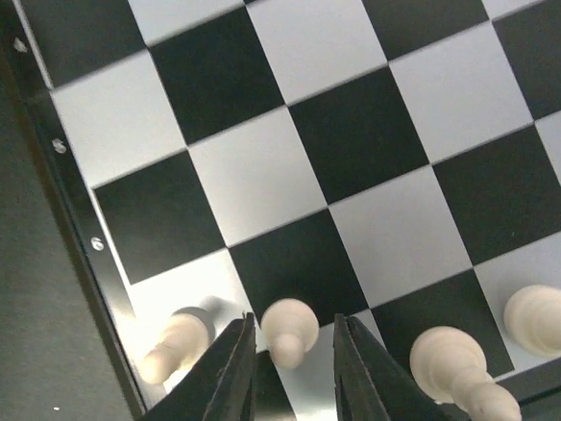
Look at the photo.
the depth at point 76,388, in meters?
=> 0.128 meters
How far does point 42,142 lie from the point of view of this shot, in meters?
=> 0.113 meters
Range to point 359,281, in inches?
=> 4.2 inches
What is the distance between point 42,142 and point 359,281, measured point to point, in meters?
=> 0.103 meters
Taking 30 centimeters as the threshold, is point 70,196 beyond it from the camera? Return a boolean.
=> false
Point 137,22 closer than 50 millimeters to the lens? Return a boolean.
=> false
